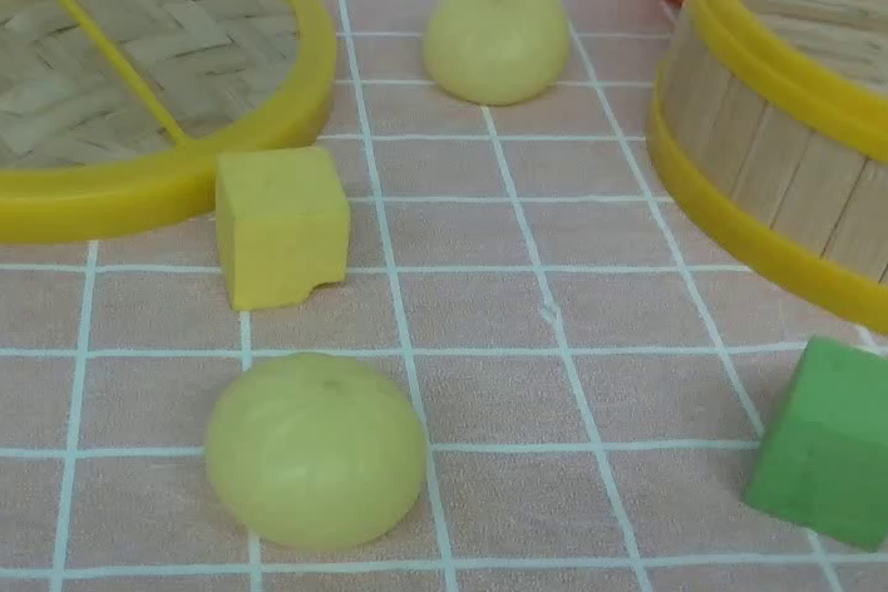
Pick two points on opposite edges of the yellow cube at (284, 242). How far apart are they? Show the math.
Actual span ≈ 4.7 cm
Endpoints: (277, 149), (289, 306)
Span in the image = √((289 - 277)² + (306 - 149)²) = 157 px
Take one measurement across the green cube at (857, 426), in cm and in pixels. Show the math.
Actual span ≈ 4.8 cm
Endpoints: (817, 532), (884, 358)
Span in the image = √((884 - 817)² + (532 - 358)²) = 186 px
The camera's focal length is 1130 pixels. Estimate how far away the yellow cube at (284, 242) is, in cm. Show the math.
Distance from the camera = focal length × actual span / span in the image = 1130 × 4.7 / 157 = 33.8 cm
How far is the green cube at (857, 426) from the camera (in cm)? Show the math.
Distance from the camera = focal length × actual span / span in the image = 1130 × 4.8 / 186 = 29.2 cm
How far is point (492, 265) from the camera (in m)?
0.369
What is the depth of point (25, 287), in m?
0.347
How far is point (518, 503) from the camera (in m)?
0.297
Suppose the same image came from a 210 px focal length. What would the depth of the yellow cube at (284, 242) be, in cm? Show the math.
Distance from the camera = focal length × actual span / span in the image = 210 × 4.7 / 157 = 6.3 cm
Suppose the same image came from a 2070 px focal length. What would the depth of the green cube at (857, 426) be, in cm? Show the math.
Distance from the camera = focal length × actual span / span in the image = 2070 × 4.8 / 186 = 53.4 cm
